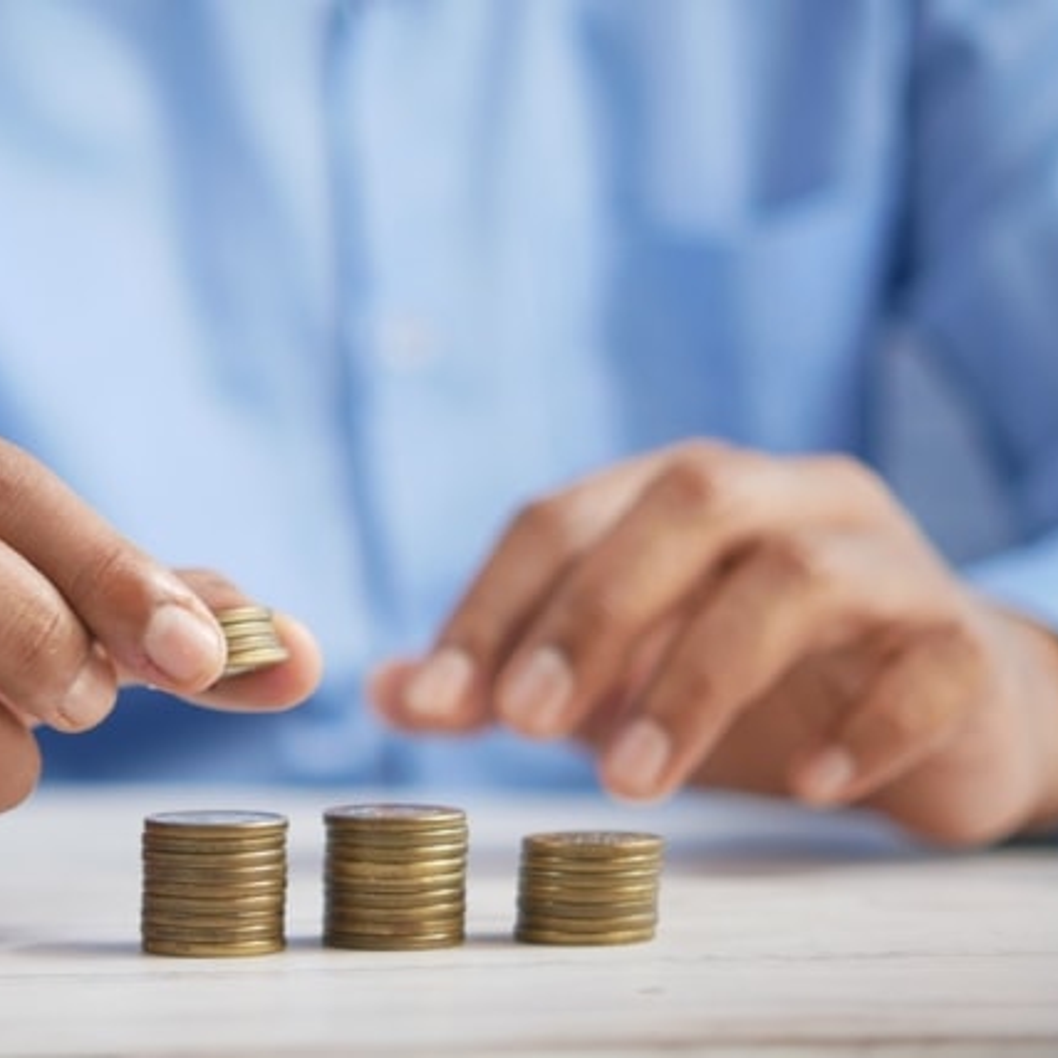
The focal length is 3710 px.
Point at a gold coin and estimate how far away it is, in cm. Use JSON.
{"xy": [211, 947], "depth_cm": 61.4}
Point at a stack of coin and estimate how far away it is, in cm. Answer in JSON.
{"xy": [214, 883], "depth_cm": 61.6}
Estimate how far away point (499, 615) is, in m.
0.79
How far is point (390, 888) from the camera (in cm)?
62.3
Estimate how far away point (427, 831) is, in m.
0.63
